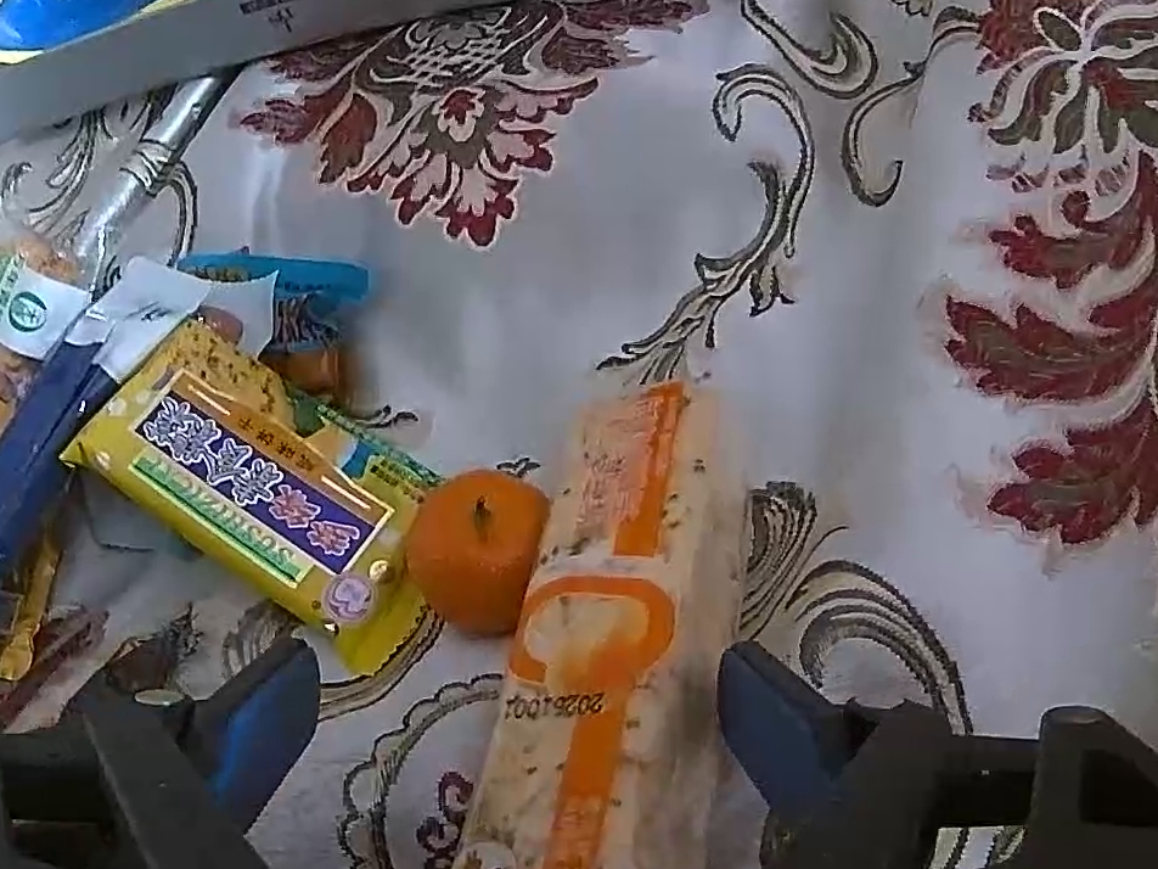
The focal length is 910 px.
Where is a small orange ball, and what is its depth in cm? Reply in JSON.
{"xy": [476, 527], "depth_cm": 19.5}
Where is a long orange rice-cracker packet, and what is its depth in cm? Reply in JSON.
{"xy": [597, 785], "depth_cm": 13.4}
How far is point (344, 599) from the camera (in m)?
0.21
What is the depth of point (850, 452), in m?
0.19
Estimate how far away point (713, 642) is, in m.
0.16
